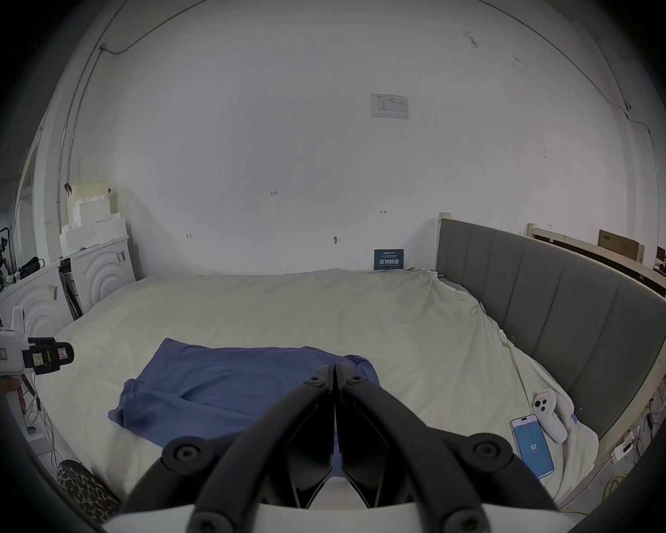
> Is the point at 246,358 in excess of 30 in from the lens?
No
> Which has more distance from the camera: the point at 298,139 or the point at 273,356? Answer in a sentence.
I'd go with the point at 298,139.
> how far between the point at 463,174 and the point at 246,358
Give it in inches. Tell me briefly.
approx 55.9 in
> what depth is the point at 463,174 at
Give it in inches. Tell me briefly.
Around 41.7 in.
